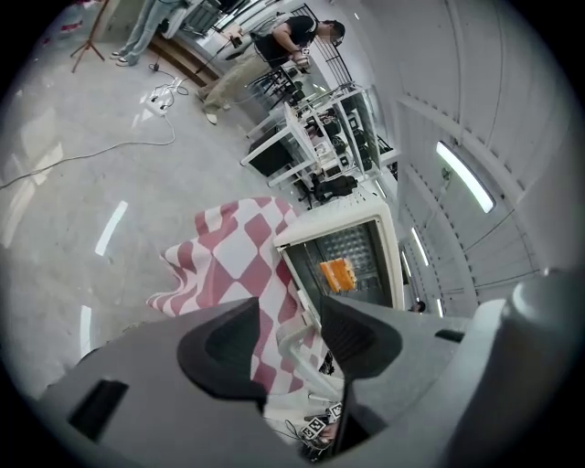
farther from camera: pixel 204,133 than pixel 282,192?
no
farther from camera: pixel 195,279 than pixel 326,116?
no
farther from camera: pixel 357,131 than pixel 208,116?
yes
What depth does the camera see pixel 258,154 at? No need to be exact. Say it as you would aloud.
one hundred fifty-five centimetres
